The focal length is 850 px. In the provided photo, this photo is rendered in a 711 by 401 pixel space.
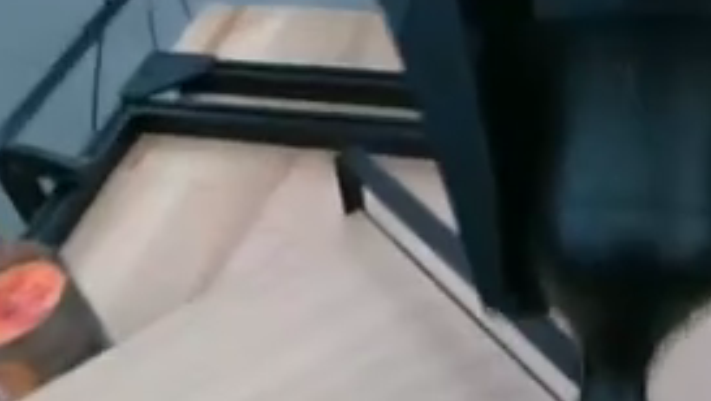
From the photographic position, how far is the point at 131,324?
0.53m

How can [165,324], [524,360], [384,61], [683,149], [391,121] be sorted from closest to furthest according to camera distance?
[683,149] < [524,360] < [165,324] < [391,121] < [384,61]

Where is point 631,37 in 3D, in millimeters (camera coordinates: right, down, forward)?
(29, -17, 92)

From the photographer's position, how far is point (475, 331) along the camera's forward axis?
0.31 m

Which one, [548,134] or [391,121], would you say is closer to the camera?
[548,134]

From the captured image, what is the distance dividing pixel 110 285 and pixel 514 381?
34.9cm

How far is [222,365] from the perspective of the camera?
1.032 ft

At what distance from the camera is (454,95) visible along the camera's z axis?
0.10 metres

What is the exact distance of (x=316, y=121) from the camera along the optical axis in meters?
0.64

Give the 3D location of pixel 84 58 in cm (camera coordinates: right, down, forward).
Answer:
(-77.9, -40.0, 249.7)

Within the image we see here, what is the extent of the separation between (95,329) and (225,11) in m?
0.41

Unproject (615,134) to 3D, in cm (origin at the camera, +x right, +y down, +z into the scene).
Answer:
(2.8, -0.7, 9.2)

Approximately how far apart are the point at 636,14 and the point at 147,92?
62.7cm

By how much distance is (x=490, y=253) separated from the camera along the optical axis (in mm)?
102

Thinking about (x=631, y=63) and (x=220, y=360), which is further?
(x=220, y=360)

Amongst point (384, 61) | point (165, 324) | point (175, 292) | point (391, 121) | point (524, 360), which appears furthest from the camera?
point (384, 61)

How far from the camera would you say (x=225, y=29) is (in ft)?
2.52

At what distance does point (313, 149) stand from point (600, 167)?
548 millimetres

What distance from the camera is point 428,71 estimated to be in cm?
10.8

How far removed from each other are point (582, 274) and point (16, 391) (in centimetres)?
41.5

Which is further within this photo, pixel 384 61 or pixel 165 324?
pixel 384 61

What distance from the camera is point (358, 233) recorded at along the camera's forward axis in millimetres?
357

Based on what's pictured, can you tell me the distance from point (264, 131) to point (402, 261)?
32.6 cm
